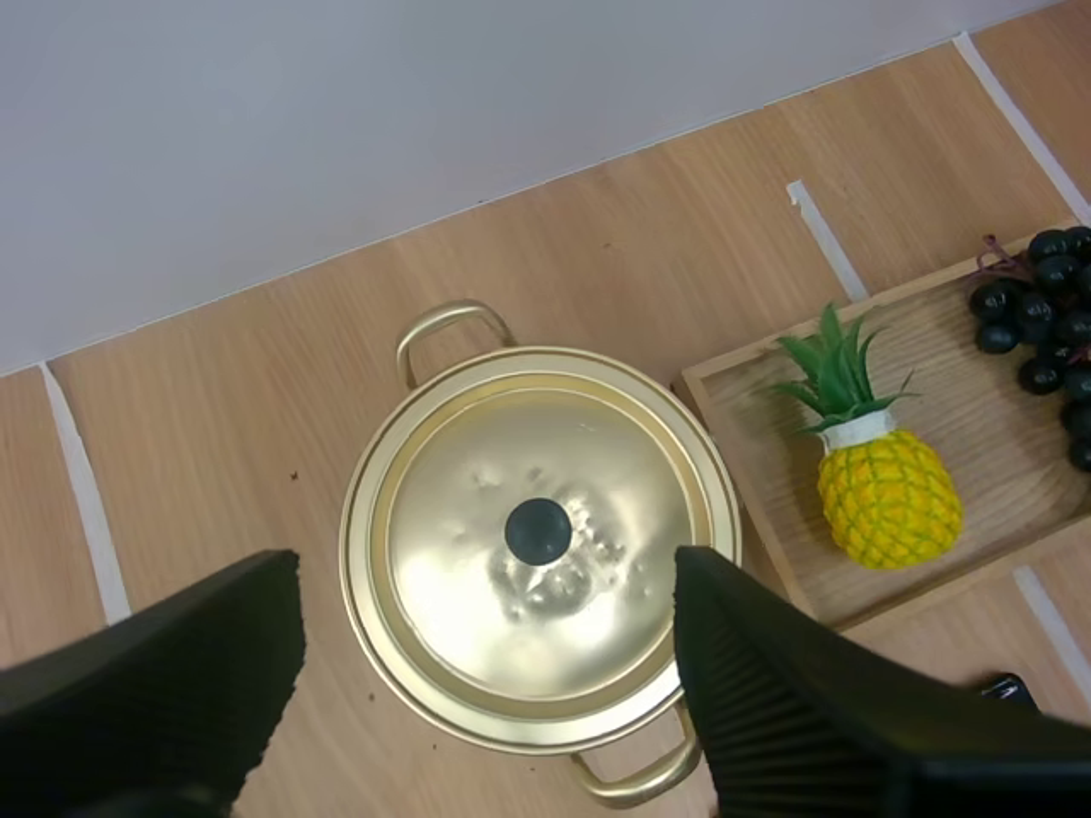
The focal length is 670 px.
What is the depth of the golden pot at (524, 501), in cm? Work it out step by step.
True size: about 17.1 cm
Opposite edges: (468, 739), (628, 367)
Size in the image = sqrt((628 - 468)^2 + (739 - 367)^2) = 405 px
Depth = focal length * true size / size in the image = 670 * 17.1 / 405 = 28.3 cm
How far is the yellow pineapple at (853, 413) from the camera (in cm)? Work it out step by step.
True size: about 11.9 cm
Opposite edges: (819, 332), (915, 562)
Size in the image = sqrt((915 - 819)^2 + (562 - 332)^2) = 249 px
Depth = focal length * true size / size in the image = 670 * 11.9 / 249 = 32.0 cm
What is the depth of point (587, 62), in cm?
33.1
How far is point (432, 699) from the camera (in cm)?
26.6
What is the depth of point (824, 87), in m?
0.44
